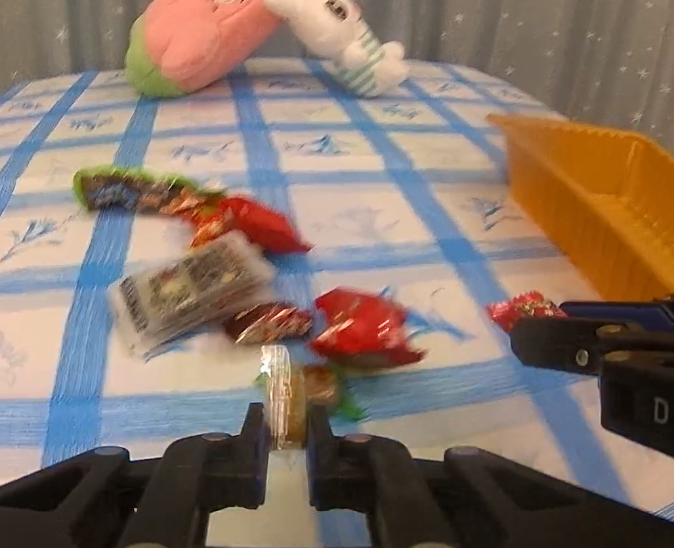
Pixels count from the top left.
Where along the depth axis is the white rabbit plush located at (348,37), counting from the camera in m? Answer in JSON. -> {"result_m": 0.517}
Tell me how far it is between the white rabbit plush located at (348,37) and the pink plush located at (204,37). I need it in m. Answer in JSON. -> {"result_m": 0.162}
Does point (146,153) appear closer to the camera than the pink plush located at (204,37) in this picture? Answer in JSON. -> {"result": true}
